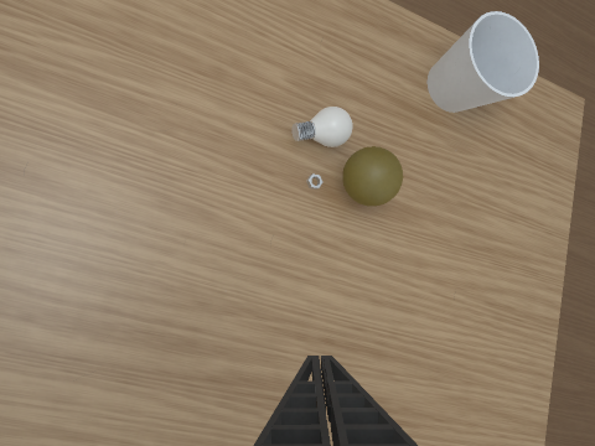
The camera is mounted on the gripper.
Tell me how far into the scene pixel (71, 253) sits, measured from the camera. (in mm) 357 millimetres
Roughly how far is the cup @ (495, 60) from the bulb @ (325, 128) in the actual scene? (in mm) 218 millimetres
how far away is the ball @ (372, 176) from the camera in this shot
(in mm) 401 millimetres
